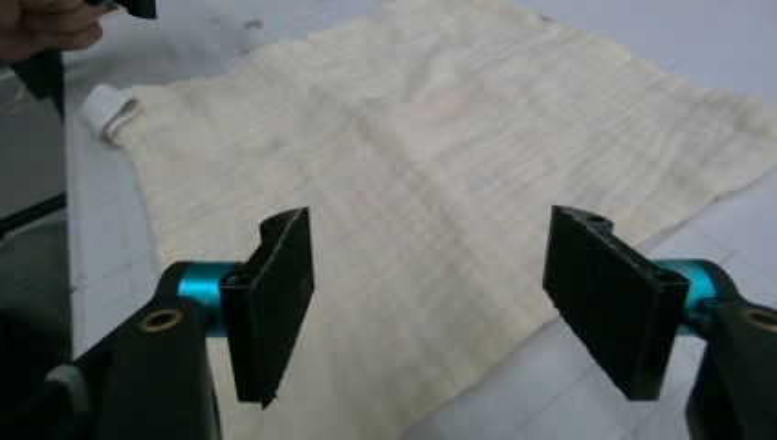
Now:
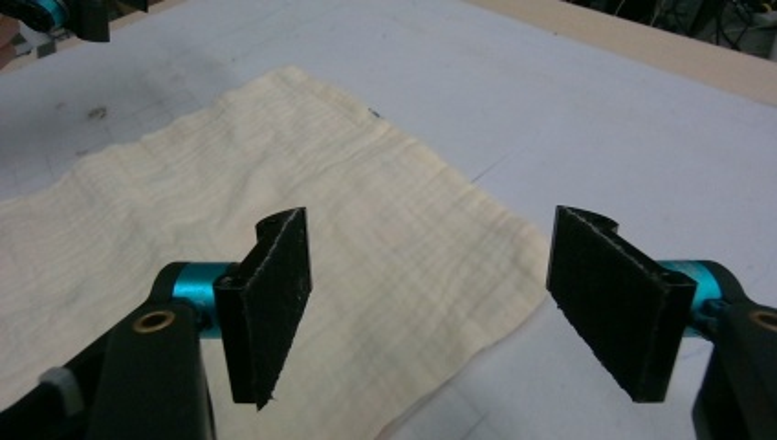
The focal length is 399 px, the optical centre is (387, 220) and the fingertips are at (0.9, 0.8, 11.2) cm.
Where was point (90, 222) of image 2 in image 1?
[272, 97]
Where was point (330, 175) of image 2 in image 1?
[514, 60]
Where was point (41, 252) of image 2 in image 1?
[233, 116]
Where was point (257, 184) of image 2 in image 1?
[437, 68]
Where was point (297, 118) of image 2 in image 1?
[460, 24]
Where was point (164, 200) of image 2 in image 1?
[342, 81]
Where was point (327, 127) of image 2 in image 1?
[494, 30]
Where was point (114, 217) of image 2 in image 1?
[297, 91]
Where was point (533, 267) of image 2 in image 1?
[767, 129]
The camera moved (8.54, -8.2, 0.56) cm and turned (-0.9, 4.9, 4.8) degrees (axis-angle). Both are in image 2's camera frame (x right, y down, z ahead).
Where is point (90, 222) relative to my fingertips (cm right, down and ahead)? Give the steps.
Match in image 1: (272, 97)
Lens distortion: small
Corrected for the turn = (272, 97) rotated by (0.9, -4.9, -4.8) degrees = (223, 98)
Parallax in x = 223 - 90 = 133 px
Pixels from centre = 223 - 387 = -164 px
Depth = (focal length × move right - pixels from centre × move ahead) / parallax = (399 × 8.54 - (-164) × 0.56) / 133 = (3407.46 - (-91.84)) / 133 = 3499.3 / 133 = 26.3 cm
Right of the camera ≈ -19.8 cm
Down from the camera ≈ 0.1 cm
From the fingertips = (right, down, depth) - fingertips = (-19.8, 0.1, 26.3) - (0.9, 0.8, 11.2) = (-20.7, -0.7, 15.1) cm
Between the fingers? no
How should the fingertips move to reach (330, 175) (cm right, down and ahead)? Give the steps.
Match in image 1: (514, 60)
Lens distortion: small
Corrected for the turn = (514, 60) rotated by (0.9, -4.9, -4.8) degrees = (464, 48)
Parallax in x = 464 - 330 = 134 px
Pixels from centre = 464 - 387 = 77 px
Depth = (focal length × move right - pixels from centre × move ahead) / parallax = (399 × 8.54 - 77 × 0.56) / 134 = (3407.46 - 43.12) / 134 = 3364.34 / 134 = 25.1 cm
Right of the camera = (x - centre x) × depth / focal length = (330 - 387) × 25.1 / 399 = -3.6 cm
Down from the camera = (y - centre y) × depth / focal length = (175 - 220) × 25.1 / 399 = -2.8 cm
From the fingertips = (right, down, depth) - fingertips = (-3.6, -2.8, 25.1) - (0.9, 0.8, 11.2) = (-4.5, -3.6, 13.9) cm
Between the fingers? no
